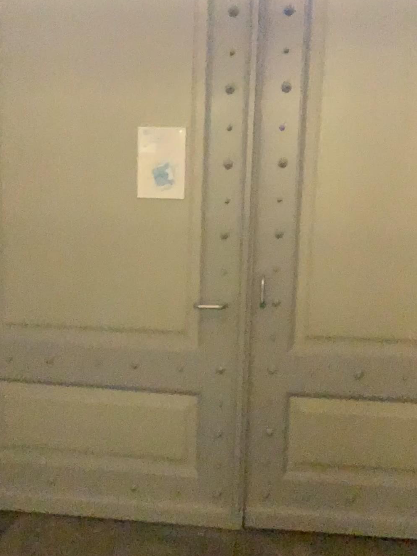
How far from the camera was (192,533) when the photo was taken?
306 cm

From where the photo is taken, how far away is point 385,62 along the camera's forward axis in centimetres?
285

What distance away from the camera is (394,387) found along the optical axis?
118 inches

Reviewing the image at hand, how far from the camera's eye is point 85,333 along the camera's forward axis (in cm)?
310

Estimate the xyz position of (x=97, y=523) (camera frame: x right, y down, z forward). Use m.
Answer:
(-0.52, 1.15, 3.14)

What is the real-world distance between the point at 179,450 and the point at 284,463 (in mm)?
482

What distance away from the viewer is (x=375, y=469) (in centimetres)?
304

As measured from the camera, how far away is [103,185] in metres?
3.01

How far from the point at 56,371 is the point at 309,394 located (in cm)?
117

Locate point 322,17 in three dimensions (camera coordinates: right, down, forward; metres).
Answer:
(0.47, -1.07, 2.84)

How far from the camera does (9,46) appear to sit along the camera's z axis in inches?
117

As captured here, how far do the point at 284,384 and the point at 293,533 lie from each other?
0.69m

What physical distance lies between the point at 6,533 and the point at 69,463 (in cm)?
41

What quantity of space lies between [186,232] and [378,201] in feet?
2.75

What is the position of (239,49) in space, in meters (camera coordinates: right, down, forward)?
(0.13, -0.95, 2.87)

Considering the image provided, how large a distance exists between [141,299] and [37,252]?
20.6 inches

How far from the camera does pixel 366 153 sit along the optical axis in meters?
2.90

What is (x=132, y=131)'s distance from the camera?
2964 millimetres
